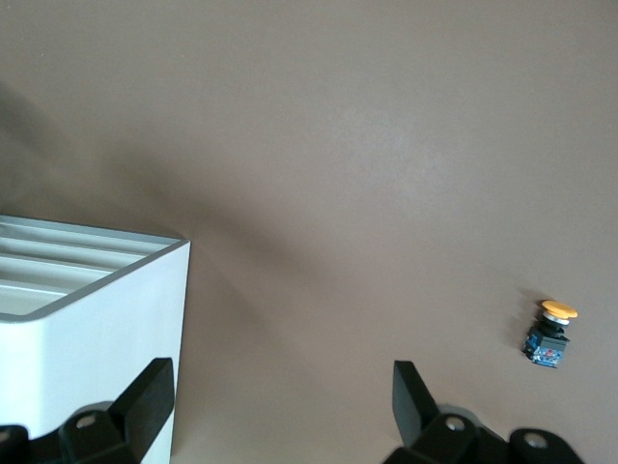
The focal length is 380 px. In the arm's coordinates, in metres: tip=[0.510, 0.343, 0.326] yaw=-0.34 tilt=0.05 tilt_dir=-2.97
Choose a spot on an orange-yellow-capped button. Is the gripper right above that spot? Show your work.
Orange-yellow-capped button: pixel (558, 309)
Spot straight below the gripper: (312, 244)
Offset right in the image ≈ 0.311 m
Offset up in the image ≈ -0.082 m
Image right, in the arm's axes = (cos(yaw), sin(yaw)) = (cos(-0.34), sin(-0.34)) = (0.943, -0.333)
Image up, in the arm's axes = (-sin(yaw), cos(yaw)) = (0.333, 0.943)
Move = offset right × image right + offset up × image up = 0.311 × (0.943, -0.333) + (-0.082) × (0.333, 0.943) = (0.266, -0.181) m
Target = tip + move = (0.510, 0.343) + (0.266, -0.181) = (0.776, 0.162) m
Distance to move = √(0.266² + (-0.181)²) = 0.322 m
Lined up (within 0.02 m)? 0.322 ≥ 0.02, so no
